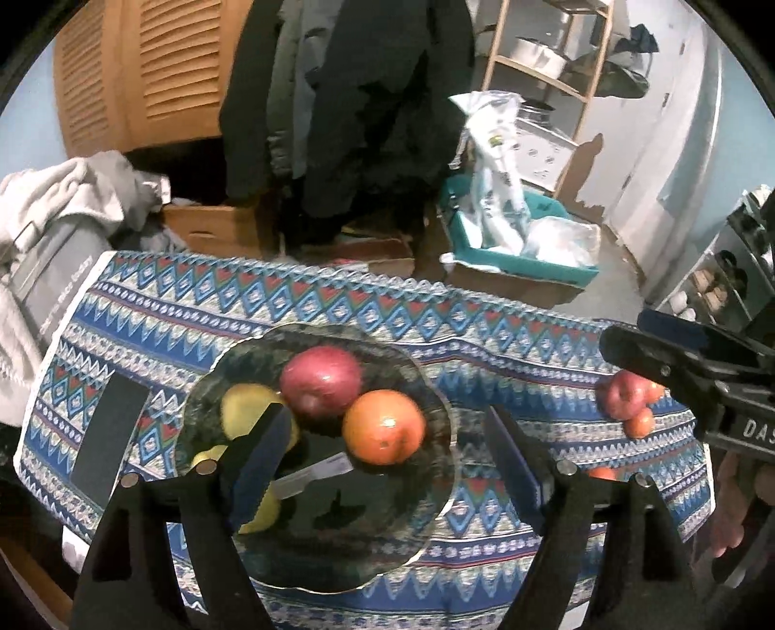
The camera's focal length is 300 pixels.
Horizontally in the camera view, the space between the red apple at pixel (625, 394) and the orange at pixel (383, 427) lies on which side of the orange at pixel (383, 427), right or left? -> Right.
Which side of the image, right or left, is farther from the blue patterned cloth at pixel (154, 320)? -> Right.
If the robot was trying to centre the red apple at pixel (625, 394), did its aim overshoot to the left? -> Yes.
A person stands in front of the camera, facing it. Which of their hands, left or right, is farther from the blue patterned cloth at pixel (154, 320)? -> Left.
